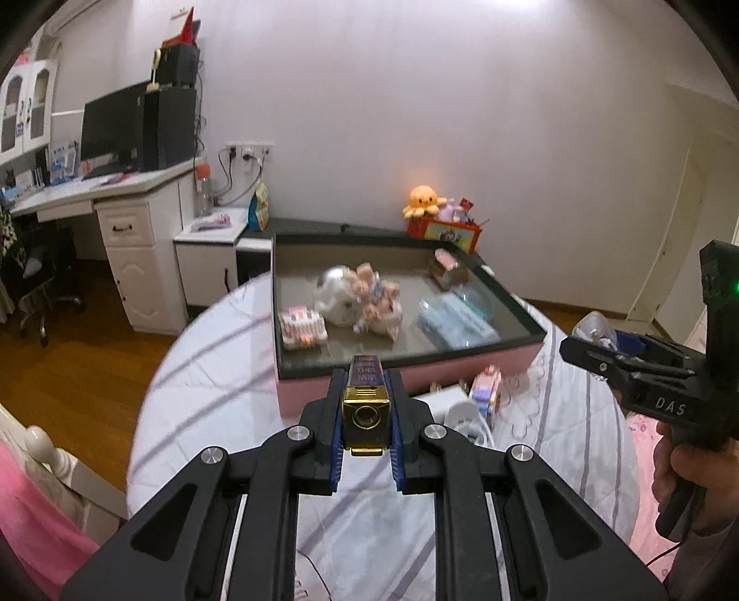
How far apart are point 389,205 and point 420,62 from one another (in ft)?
2.583

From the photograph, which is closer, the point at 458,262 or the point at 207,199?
the point at 458,262

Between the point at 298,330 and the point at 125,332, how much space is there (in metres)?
1.394

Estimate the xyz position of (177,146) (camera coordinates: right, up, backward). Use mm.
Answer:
(-813, 693, -914)

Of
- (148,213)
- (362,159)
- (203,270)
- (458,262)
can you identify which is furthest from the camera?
(362,159)

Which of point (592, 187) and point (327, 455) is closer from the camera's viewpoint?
point (327, 455)

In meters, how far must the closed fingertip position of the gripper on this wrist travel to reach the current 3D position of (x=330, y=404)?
0.042

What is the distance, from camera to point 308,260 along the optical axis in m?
0.385

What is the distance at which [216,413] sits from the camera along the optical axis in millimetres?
198

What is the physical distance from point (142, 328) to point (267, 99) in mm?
1247

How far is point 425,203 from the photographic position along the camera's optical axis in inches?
48.70

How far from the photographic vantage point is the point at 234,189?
1259mm

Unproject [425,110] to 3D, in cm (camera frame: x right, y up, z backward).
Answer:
(30.5, 93.3, -111.9)

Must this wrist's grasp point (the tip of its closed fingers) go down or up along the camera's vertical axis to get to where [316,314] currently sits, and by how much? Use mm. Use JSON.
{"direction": "up", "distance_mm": 25}

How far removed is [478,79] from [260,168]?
1.186 metres

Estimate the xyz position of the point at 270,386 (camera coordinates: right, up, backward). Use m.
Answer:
(-0.081, -0.072, -0.234)

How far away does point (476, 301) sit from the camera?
13.51 inches

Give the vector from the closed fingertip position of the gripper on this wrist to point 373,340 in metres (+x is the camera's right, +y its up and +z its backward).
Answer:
(0.012, -0.003, -0.171)

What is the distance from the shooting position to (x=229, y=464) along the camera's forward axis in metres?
0.063

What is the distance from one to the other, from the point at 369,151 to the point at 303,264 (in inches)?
43.11

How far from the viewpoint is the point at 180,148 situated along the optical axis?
0.942 metres

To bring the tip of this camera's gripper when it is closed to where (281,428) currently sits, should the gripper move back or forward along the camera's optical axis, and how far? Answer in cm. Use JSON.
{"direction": "forward", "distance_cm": 7.2}

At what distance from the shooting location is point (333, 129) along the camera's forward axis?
45.46 inches

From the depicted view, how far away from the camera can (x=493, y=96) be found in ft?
3.471

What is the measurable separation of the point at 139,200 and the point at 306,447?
1.115 metres

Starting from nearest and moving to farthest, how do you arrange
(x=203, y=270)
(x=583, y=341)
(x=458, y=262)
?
(x=583, y=341) → (x=458, y=262) → (x=203, y=270)

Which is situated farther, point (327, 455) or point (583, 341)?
point (583, 341)
